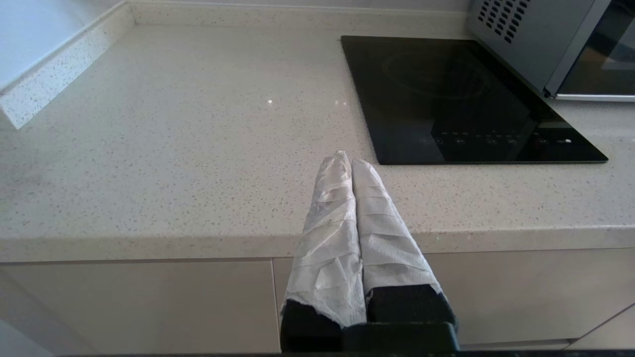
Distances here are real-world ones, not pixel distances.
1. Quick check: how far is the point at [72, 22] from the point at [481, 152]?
69.6 cm
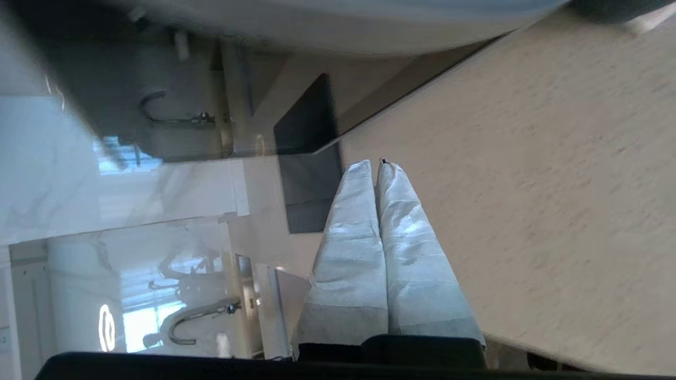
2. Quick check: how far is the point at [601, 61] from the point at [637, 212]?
8.7 cm
